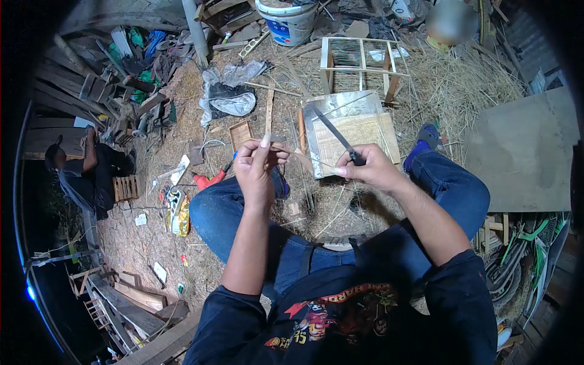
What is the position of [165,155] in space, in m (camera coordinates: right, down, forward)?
(-0.953, -0.229, 1.077)

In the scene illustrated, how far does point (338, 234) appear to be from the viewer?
32.36 inches

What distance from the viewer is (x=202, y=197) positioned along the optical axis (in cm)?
43.9

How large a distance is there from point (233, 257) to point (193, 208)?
182mm

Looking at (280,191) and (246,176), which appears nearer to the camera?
(246,176)

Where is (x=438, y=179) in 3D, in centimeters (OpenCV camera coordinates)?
(42.3, -2.7, 45.6)

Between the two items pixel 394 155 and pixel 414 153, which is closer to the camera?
pixel 394 155

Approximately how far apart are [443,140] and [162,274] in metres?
2.134

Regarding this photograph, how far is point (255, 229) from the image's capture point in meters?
0.334

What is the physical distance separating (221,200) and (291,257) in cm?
23.9

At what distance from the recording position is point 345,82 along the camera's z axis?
817 millimetres

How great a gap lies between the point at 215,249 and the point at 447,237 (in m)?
0.522

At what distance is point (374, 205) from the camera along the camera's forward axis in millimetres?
777

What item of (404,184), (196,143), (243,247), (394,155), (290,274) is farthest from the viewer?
(196,143)

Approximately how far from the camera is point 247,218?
0.330 meters

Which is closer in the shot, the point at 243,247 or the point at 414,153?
the point at 243,247

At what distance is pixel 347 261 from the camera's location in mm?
475

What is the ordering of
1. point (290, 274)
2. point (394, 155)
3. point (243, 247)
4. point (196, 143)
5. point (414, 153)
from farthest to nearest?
point (196, 143) → point (414, 153) → point (394, 155) → point (290, 274) → point (243, 247)

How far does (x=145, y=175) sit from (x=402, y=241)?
1722 mm

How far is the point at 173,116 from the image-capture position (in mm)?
947

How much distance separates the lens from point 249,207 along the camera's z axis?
32.4 cm

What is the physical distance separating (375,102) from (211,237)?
2.359 feet

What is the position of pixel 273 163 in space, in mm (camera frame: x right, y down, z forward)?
(-53, -49, 375)
